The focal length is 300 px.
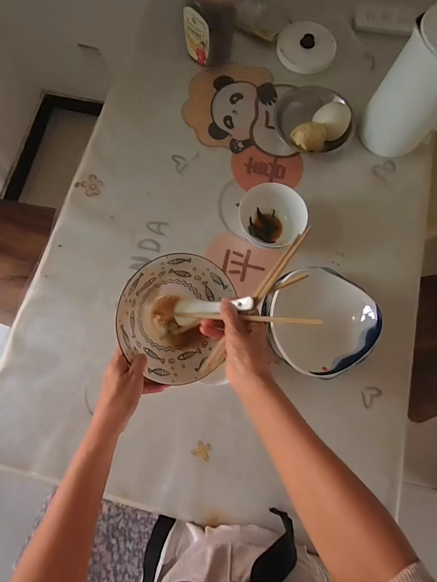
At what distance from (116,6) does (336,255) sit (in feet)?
4.66

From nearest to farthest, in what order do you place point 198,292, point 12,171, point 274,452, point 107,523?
point 274,452 < point 198,292 < point 107,523 < point 12,171

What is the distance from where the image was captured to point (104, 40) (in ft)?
4.20

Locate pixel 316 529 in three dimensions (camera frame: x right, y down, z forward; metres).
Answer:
(0.096, 0.233, 0.290)

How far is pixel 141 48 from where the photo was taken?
742 millimetres

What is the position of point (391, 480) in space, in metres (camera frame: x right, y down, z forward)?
(0.321, 0.352, 0.551)

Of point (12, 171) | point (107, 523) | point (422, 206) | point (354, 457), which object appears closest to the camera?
point (354, 457)

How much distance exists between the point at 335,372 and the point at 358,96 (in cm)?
69.2

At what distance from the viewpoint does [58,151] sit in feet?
5.03

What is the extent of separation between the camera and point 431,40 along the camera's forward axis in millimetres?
517

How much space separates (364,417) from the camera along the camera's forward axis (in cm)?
57.8

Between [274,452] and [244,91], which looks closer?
[274,452]

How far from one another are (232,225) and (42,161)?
52.73 inches

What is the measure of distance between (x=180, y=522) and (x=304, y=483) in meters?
0.36

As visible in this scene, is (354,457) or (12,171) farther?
(12,171)

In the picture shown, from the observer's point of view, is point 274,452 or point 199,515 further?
point 199,515

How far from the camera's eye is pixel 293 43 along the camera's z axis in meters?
0.75

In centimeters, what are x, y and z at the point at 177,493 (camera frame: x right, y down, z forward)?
(-7.5, 37.2, 54.5)

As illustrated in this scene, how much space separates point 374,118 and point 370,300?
16.54 inches

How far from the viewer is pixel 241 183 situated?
27.19 inches

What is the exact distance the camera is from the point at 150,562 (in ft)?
1.40

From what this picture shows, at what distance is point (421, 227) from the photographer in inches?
26.51

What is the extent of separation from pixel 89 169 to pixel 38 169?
106.6 cm
